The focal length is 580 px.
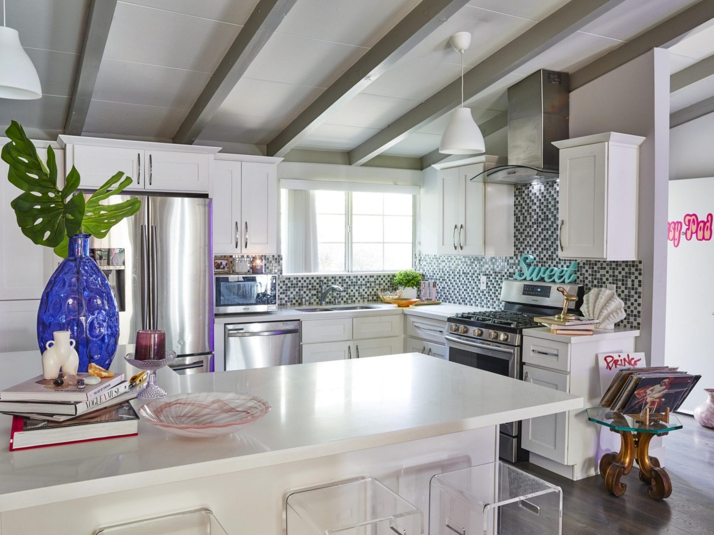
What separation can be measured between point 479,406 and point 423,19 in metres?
2.30

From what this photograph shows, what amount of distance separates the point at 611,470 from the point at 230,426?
284cm

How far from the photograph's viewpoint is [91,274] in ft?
6.60

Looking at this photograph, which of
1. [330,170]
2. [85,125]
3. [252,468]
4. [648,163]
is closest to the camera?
[252,468]

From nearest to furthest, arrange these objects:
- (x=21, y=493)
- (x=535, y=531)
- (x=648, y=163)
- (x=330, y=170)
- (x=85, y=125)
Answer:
1. (x=21, y=493)
2. (x=535, y=531)
3. (x=648, y=163)
4. (x=85, y=125)
5. (x=330, y=170)

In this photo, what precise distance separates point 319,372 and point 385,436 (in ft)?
2.67

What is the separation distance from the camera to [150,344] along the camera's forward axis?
1.95 m

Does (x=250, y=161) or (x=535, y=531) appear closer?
(x=535, y=531)

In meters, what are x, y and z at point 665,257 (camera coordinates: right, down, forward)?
(2.04, -0.07, 3.83)

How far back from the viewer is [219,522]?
1548mm

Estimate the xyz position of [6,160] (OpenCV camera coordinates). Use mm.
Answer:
(-1148, -350, 1884)

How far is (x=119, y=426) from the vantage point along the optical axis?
1.51 meters

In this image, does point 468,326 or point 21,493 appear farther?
point 468,326

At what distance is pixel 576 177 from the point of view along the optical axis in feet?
12.8

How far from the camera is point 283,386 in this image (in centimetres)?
215

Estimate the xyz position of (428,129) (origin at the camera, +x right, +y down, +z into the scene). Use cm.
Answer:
(66, -128, 535)

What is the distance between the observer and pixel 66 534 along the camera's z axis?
142cm

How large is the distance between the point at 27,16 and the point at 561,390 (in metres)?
3.78

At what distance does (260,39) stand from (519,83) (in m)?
2.11

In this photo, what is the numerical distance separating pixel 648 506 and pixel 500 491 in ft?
6.21

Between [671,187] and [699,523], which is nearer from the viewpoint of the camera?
[699,523]

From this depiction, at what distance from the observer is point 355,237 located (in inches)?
236

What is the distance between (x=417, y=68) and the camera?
13.5ft
